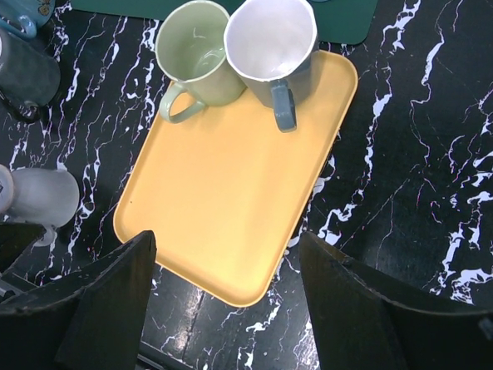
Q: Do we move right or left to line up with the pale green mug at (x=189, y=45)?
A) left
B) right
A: A)
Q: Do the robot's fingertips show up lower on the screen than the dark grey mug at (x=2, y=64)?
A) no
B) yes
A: B)
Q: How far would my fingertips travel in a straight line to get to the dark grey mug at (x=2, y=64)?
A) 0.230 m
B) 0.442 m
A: B)
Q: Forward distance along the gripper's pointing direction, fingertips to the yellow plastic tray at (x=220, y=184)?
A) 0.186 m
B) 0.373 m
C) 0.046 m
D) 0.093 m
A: A)
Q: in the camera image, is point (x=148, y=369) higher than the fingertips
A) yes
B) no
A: B)
